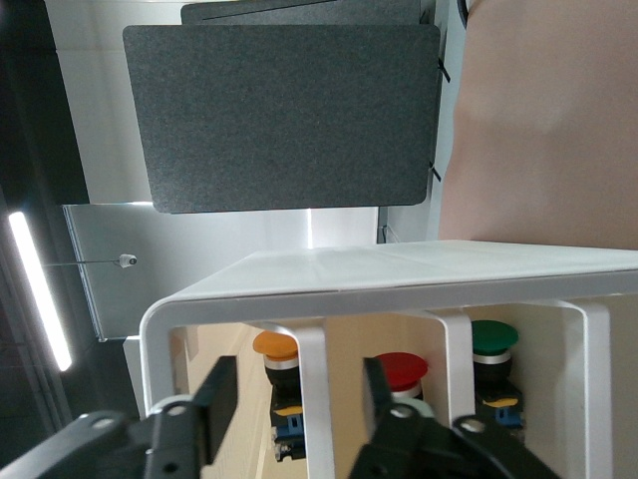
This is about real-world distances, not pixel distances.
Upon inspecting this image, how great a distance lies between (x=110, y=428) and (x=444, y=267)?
165mm

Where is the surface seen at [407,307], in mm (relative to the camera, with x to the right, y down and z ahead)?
(36, 27, 162)

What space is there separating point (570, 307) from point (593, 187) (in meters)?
0.17

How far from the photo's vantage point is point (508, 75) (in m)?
0.41

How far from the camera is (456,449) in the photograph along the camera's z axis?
0.340ft

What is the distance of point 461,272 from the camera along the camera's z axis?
0.586ft

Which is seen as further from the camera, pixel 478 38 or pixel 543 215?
pixel 478 38

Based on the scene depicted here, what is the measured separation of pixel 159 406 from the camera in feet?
0.39

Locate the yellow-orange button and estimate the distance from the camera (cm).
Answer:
(276, 344), 22.8 cm

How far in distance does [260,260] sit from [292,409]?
14.3 cm

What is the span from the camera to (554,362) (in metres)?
0.21

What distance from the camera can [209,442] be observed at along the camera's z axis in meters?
0.12

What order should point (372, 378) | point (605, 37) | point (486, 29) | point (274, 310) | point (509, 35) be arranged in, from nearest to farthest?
point (372, 378) → point (274, 310) → point (605, 37) → point (509, 35) → point (486, 29)

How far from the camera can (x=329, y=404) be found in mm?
167

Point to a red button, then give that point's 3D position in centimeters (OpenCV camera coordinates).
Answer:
(401, 369), at (4.6, 7.3, 22.5)

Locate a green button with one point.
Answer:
(496,336)

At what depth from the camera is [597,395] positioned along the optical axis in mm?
181

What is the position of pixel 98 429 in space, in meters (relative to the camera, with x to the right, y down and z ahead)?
(-0.061, 0.051, 0.105)

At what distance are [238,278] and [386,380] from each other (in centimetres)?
10.2

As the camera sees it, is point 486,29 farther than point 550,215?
Yes
